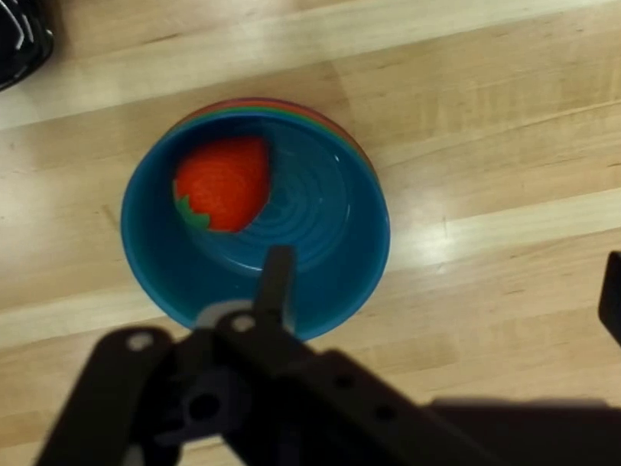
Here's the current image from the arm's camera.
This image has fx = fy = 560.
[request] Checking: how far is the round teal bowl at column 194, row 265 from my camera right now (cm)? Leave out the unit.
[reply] 30.2
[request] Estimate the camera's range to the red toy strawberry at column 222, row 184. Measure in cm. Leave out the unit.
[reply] 25.7
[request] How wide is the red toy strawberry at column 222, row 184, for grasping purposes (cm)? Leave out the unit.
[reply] 4.7
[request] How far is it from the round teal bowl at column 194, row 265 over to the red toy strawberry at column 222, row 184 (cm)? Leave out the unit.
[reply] 6.7
